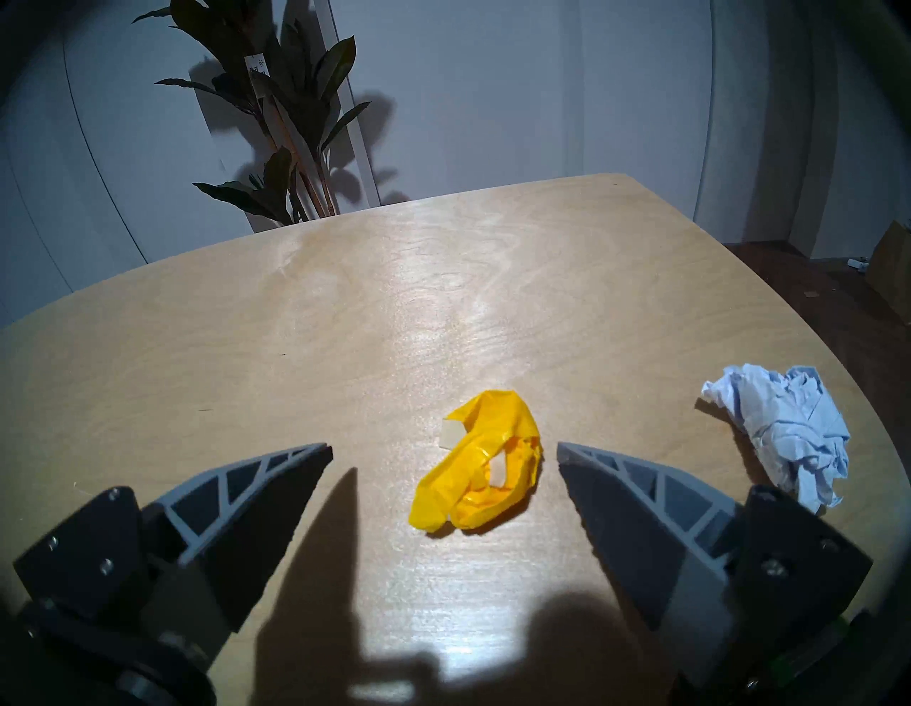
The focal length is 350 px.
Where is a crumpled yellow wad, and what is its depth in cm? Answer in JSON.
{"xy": [481, 462], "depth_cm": 9.9}
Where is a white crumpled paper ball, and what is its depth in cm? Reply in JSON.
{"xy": [783, 433], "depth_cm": 8.4}
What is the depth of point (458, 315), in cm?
19.3
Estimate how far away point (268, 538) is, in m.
0.08
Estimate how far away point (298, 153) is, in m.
1.08
